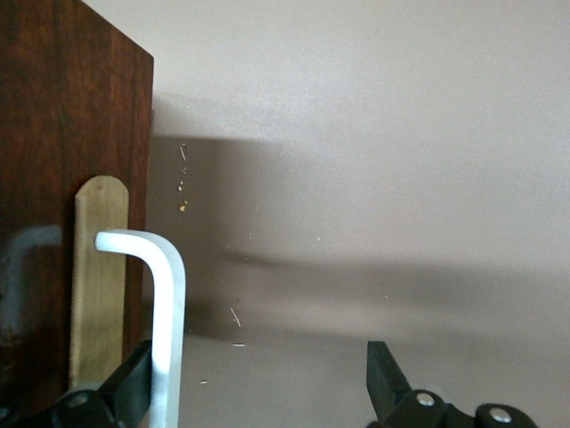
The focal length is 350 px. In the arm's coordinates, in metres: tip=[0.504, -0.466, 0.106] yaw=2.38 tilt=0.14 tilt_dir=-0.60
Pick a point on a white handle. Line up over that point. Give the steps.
White handle: pixel (167, 339)
Spot straight below the gripper: (295, 279)
Gap right in the image: about -0.032 m
Gap up in the image: about 0.019 m (measured in the arm's xy plane; from this camera angle, the point appears below the landing spot)
Image right, in the arm's axes = (cos(yaw), sin(yaw)) = (cos(2.38), sin(2.38)) = (-0.724, 0.690)
Image up, in the arm's axes = (-sin(yaw), cos(yaw)) = (-0.690, -0.724)
Move = gap right * image right + gap up * image up = -0.032 * (-0.724, 0.690) + 0.019 * (-0.690, -0.724) = (0.010, -0.036) m
Target = tip + move = (0.504, -0.466) + (0.010, -0.036) = (0.514, -0.502) m
Length of the move = sqrt(0.010^2 + (-0.036)^2) = 0.037 m
Already lined up (within 0.02 m)? 0.037 >= 0.02, so no
